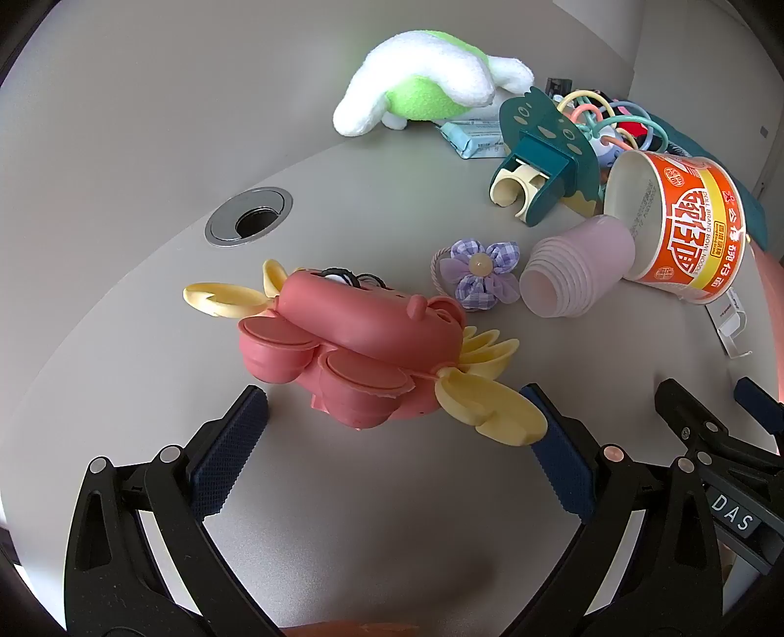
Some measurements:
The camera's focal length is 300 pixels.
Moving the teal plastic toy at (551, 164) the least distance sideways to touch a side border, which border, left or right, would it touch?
right
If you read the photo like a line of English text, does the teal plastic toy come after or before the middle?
after
